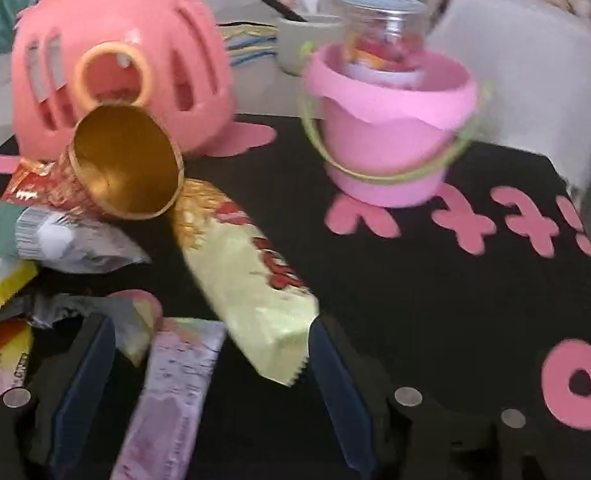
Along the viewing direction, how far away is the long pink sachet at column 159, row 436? roughly 0.138 m
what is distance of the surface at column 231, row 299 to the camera roughly 0.177 m
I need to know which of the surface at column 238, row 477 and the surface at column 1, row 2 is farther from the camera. the surface at column 1, row 2
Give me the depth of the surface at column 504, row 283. roughly 0.217 m
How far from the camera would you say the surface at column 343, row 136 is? roughly 0.231 m
